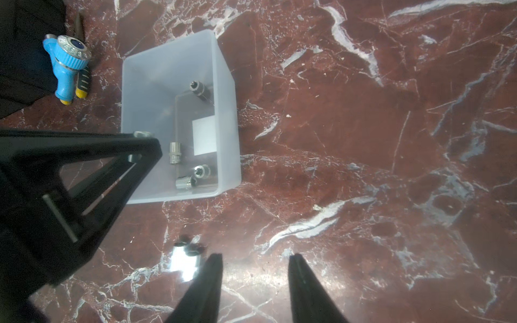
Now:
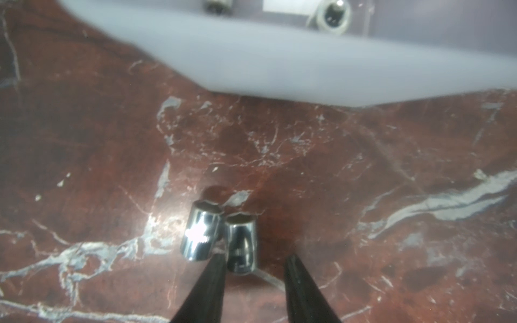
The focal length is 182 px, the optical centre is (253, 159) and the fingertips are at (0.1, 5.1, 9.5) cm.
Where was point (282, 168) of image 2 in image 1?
[212, 221]
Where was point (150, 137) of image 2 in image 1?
[160, 216]
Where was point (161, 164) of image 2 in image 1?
[165, 227]
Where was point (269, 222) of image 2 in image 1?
[211, 250]
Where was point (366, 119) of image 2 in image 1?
[246, 189]
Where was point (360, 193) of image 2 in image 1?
[252, 228]
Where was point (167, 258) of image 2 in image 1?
[170, 273]
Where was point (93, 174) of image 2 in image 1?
[141, 235]
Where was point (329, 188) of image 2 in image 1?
[236, 228]
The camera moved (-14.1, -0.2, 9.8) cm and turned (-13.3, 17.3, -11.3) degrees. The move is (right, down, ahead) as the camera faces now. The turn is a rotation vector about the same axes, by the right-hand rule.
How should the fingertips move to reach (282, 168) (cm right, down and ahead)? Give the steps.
Same point in image 1: (212, 221)
Lens distortion: small
Corrected for the turn = (212, 221) rotated by (13.3, -17.3, 11.3) degrees = (143, 166)
Shift in x = 143 - 282 = -139 px
Pixels from centre = 143 - 253 = -110 px
Depth = (focal length × move right - pixels from centre × move ahead) / shift = (182 × (-14.1) - (-110) × 9.8) / (-139) = (-2566.2 - (-1078)) / (-139) = -1488.2 / (-139) = 10.7 cm
Right of the camera = (x - centre x) × depth / focal length = (282 - 253) × 10.7 / 182 = 1.7 cm
Down from the camera = (y - centre y) × depth / focal length = (168 - 159) × 10.7 / 182 = 0.5 cm
Offset = (right, down, depth) - fingertips = (1.7, 0.5, 10.7) - (0.1, 5.1, 9.5) = (1.6, -4.6, 1.2) cm
Would the fingertips close on that exact spot? no
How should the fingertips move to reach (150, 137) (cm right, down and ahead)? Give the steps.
Same point in image 1: (160, 216)
Lens distortion: small
Corrected for the turn = (160, 216) rotated by (13.3, -17.3, 11.3) degrees = (73, 151)
Shift in x = 73 - 150 = -77 px
Pixels from centre = 73 - 253 = -180 px
Depth = (focal length × move right - pixels from centre × move ahead) / shift = (182 × (-14.1) - (-180) × 9.8) / (-77) = (-2566.2 - (-1764)) / (-77) = -802.2 / (-77) = 10.4 cm
Right of the camera = (x - centre x) × depth / focal length = (150 - 253) × 10.4 / 182 = -5.9 cm
Down from the camera = (y - centre y) × depth / focal length = (137 - 159) × 10.4 / 182 = -1.3 cm
Offset = (right, down, depth) - fingertips = (-5.9, -1.3, 10.4) - (0.1, 5.1, 9.5) = (-6.0, -6.4, 0.9) cm
Would the fingertips close on that exact spot? no
